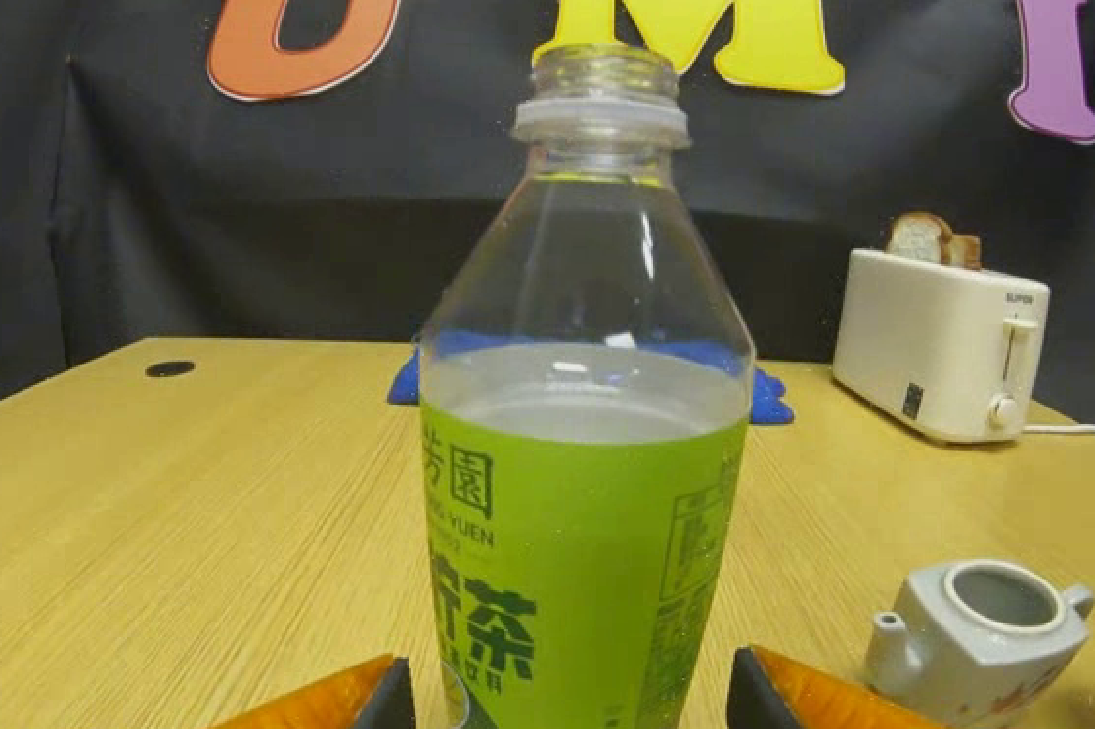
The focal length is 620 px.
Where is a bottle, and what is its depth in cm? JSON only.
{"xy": [587, 350], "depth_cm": 9.0}
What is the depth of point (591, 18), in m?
0.530
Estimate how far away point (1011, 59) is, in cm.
46.4
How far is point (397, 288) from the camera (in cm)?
65.0
